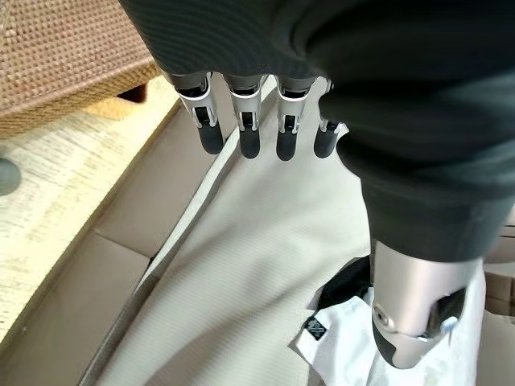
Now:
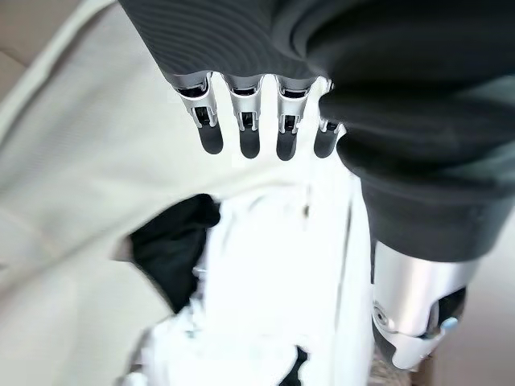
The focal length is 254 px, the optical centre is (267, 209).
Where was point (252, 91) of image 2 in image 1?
on the gripper
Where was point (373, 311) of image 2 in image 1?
on the gripper
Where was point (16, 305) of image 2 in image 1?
[229, 339]
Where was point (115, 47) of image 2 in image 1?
hidden
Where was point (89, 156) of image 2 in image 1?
[279, 214]
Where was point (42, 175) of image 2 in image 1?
[243, 228]
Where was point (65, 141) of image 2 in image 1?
[257, 200]
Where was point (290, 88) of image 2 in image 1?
on the gripper
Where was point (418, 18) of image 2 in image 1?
on the gripper
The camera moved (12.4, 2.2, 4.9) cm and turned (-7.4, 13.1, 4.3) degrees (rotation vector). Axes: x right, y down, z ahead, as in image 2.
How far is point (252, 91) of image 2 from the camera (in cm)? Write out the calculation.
In image 1: it moves with the camera, so can't triangulate
Depth ≈ 13.1 cm
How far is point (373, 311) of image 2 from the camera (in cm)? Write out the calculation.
In image 1: it moves with the camera, so can't triangulate
Depth ≈ 8.8 cm
